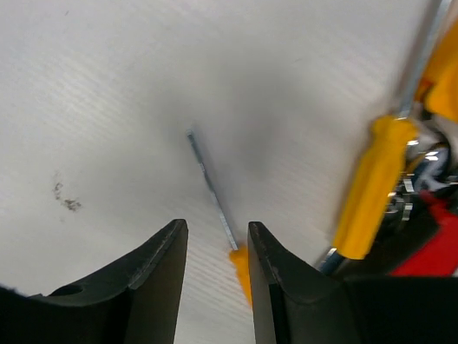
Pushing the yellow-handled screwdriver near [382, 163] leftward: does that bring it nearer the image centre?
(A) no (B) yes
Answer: (B)
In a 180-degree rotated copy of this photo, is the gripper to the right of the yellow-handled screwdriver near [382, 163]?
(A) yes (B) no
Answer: (A)
